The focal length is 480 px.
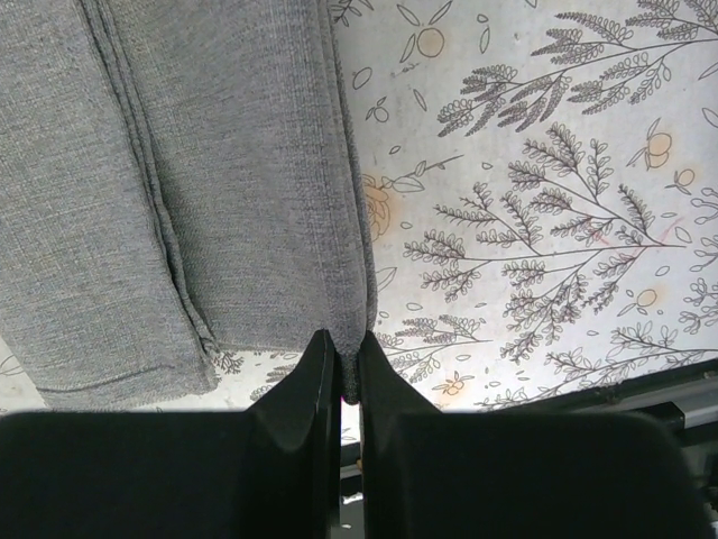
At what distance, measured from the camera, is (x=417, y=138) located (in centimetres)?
17.6

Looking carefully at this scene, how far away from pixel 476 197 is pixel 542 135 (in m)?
0.033

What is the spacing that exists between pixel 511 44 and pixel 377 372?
126mm

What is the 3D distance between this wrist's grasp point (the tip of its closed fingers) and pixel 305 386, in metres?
0.054

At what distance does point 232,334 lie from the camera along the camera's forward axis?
0.194 meters

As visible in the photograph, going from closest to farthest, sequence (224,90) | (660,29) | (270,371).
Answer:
1. (224,90)
2. (660,29)
3. (270,371)

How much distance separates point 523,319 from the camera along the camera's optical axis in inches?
8.42

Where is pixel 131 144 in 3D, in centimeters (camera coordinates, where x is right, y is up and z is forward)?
(-7.7, 4.3, 16.3)

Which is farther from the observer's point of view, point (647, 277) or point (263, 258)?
point (647, 277)

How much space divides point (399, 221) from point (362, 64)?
0.192ft

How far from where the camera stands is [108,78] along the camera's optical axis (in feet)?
0.504

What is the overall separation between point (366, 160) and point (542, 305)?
10.2 centimetres

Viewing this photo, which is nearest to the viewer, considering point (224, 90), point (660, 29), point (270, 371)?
point (224, 90)

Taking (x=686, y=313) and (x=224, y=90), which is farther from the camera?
(x=686, y=313)

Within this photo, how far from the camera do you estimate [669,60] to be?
0.173 m

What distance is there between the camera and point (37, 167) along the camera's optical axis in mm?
160

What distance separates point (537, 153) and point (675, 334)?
0.392ft

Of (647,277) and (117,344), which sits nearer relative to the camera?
(117,344)

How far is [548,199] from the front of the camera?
7.52 inches

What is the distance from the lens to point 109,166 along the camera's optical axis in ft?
0.536

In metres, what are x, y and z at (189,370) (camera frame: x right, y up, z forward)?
(-0.070, -0.042, 0.199)

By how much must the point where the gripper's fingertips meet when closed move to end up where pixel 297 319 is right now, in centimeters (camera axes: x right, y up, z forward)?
(-1.9, 0.2, 2.6)

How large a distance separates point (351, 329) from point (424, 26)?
4.10 inches

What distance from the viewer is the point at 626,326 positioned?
0.727ft

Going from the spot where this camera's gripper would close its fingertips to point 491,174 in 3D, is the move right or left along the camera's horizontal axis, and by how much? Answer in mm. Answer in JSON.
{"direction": "right", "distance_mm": 54}

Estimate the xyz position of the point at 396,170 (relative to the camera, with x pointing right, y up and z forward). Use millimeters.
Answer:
(14, 37, 180)

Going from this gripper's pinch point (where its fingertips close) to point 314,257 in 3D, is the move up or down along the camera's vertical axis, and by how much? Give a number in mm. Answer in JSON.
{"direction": "up", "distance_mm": 24}
